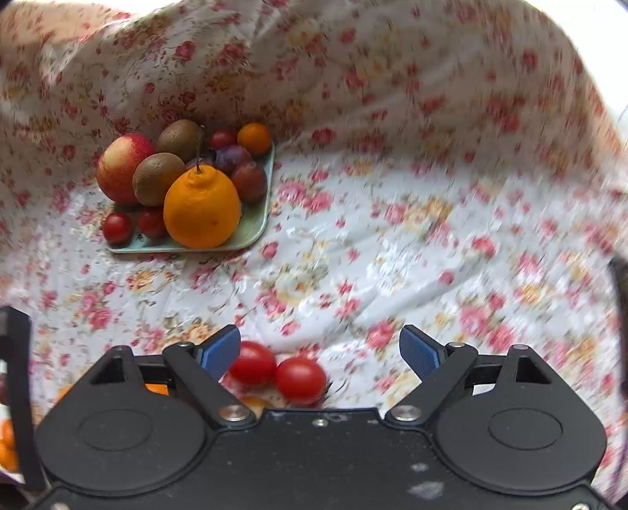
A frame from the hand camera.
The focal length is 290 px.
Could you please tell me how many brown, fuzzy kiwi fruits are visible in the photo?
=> There are two kiwi fruits visible.
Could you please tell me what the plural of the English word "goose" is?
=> The plural of "goose" is "geese".
What is the distance between the camera and the surface at [267, 230]?
=> 25.6 cm
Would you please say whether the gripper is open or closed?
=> The gripper is open.
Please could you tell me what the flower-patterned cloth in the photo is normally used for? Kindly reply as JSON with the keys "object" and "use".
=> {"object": "flower-patterned cloth", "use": "covering and protecting a surface such as a table"}
